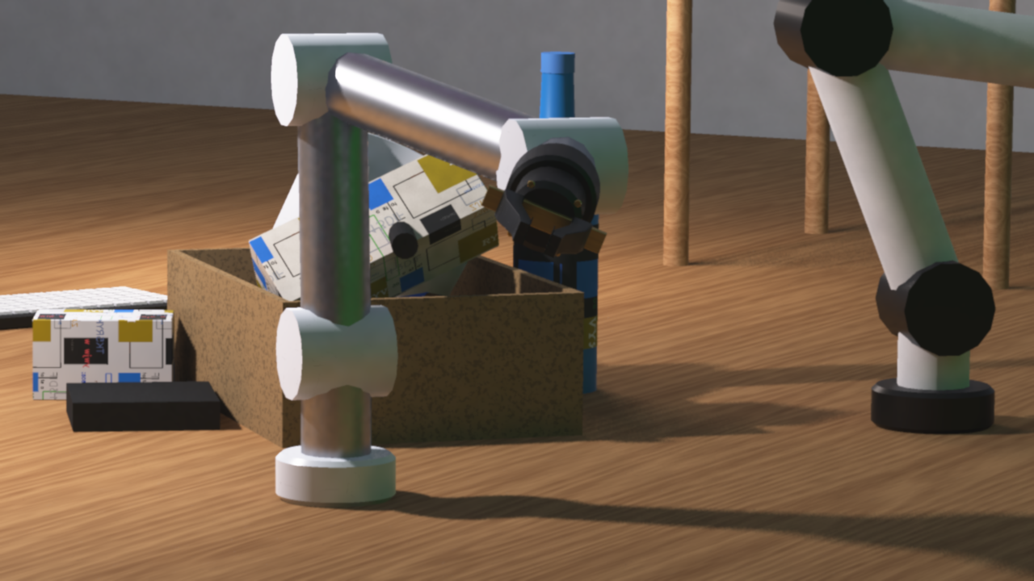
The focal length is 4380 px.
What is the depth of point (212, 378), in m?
3.776
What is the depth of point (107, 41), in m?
6.959
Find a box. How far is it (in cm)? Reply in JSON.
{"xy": [142, 407], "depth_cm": 364.5}
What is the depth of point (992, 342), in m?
4.247
